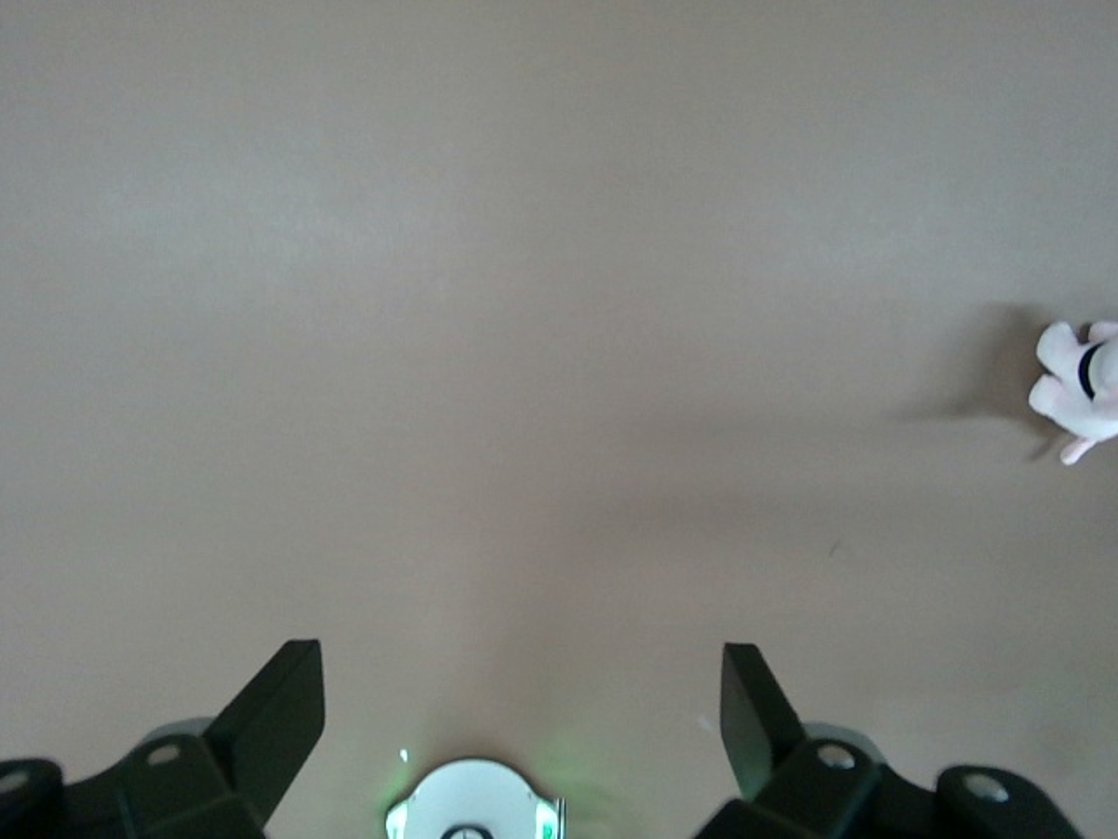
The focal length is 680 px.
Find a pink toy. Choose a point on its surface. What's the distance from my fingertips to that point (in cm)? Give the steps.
Where the fingertips would meet: at (521, 683), depth ≈ 16.4 cm
Pink toy: at (1076, 397), depth ≈ 66.5 cm
Forward = object depth − fingertip depth = 66.5 − 16.4 = 50.1 cm
Right of the fingertips ≈ 51.8 cm
Down from the fingertips ≈ -9.1 cm
Total distance = √(forward² + right² + down²) = √(50.1² + 51.8² + (-9.1)²) = 72.6 cm
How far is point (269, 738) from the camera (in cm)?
12.5
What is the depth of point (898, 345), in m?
0.696
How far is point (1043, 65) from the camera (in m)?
0.654
